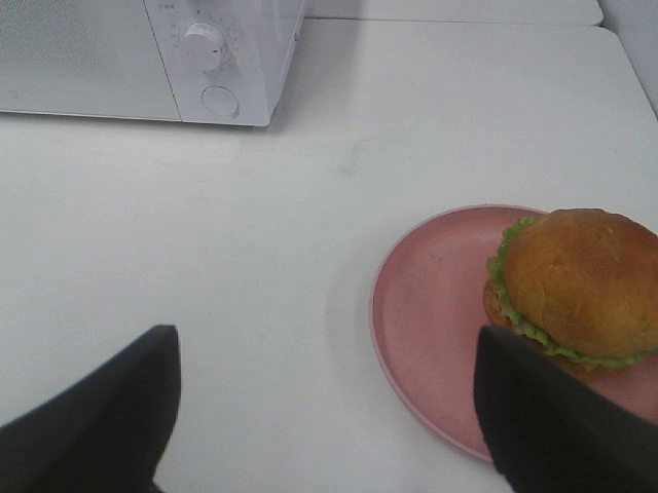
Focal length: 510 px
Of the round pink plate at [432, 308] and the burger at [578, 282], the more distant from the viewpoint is the round pink plate.
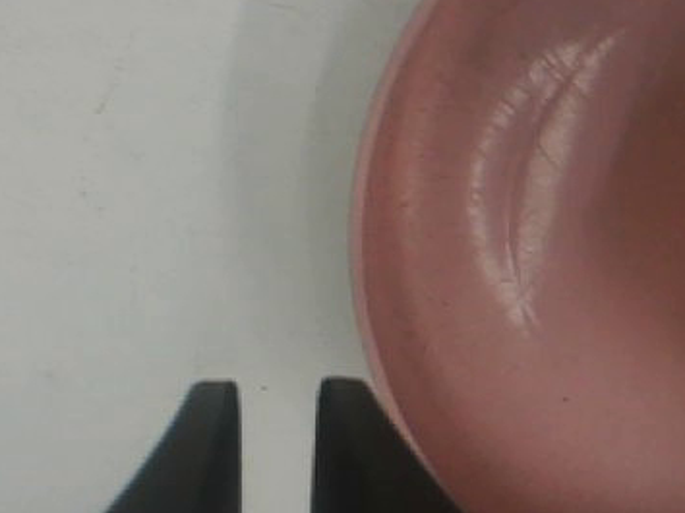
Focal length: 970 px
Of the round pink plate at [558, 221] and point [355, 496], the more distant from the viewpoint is the round pink plate at [558, 221].
